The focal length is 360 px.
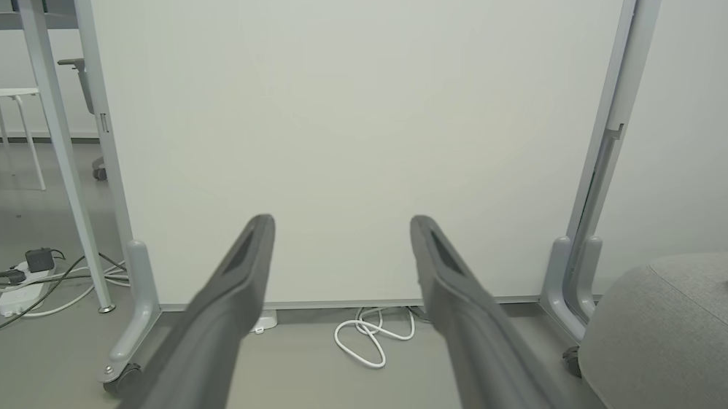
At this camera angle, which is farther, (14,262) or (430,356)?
(14,262)

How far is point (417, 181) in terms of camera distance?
0.757 m

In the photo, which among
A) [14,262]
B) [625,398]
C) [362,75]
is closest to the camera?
[625,398]

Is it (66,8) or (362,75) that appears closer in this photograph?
(362,75)

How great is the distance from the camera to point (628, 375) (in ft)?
1.707

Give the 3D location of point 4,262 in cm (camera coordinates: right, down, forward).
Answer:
(-118.5, 19.4, 110.1)

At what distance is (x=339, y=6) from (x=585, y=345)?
0.736m

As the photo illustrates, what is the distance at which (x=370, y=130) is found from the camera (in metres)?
0.707

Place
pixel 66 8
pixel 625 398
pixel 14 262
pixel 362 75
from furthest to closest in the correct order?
pixel 14 262 > pixel 66 8 > pixel 362 75 > pixel 625 398

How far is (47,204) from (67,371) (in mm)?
1211

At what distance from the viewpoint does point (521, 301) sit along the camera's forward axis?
2.984ft

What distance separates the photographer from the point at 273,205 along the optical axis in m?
0.746

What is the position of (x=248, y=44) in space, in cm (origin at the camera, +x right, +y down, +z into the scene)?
(-20.8, -29.1, 63.1)

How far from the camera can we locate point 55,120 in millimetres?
760

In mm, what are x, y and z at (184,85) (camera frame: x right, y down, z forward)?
(-332, -222, 647)

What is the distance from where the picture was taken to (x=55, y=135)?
772 millimetres

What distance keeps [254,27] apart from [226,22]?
1.97 inches

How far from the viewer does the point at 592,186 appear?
805 millimetres

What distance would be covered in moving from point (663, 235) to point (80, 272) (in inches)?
63.29

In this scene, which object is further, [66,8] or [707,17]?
[66,8]

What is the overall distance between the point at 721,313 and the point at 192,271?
2.955 feet

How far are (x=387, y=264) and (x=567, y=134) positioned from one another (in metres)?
0.473

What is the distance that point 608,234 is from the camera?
0.850 meters
